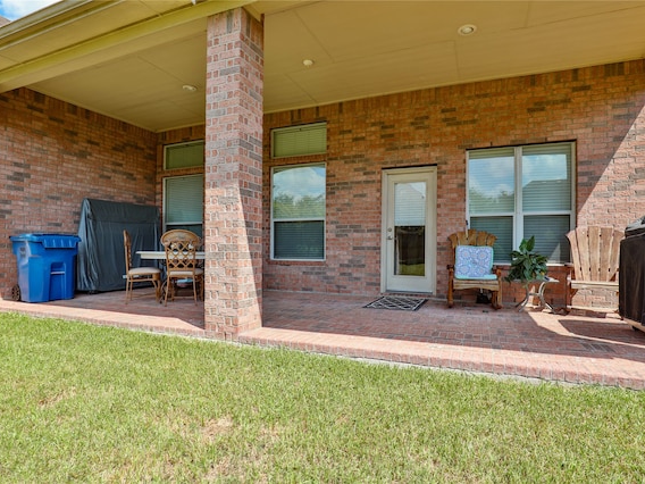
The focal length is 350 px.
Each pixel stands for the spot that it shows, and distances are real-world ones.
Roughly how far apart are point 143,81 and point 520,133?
17.9ft

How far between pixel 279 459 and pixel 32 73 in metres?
5.61

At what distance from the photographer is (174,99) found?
19.4ft

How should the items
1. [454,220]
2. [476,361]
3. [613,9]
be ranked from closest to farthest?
[476,361]
[613,9]
[454,220]

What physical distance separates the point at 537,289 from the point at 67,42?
6.52 metres

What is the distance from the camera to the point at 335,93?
5.57m

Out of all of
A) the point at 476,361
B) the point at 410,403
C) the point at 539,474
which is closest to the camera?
the point at 539,474

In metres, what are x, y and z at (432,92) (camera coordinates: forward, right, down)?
(5.23, 1.66, -2.25)

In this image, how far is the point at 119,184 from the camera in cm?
692

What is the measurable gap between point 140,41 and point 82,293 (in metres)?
4.29

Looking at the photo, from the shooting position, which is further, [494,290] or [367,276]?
[367,276]

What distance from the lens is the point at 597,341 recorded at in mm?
2928

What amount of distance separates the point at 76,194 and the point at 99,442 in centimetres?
586

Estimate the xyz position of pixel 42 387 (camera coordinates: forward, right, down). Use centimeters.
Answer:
(226, -173, 91)

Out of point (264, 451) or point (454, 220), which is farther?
point (454, 220)

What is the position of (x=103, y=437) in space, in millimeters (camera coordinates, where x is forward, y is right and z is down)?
(1710, -1029, 926)

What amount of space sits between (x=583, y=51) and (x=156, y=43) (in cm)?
493

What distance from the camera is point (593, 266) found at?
4.20m

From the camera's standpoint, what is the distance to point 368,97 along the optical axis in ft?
18.5

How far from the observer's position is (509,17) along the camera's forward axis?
3.55 metres

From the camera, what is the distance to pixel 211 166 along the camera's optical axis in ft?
10.8

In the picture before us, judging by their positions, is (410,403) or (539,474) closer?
(539,474)

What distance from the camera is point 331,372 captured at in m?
2.47
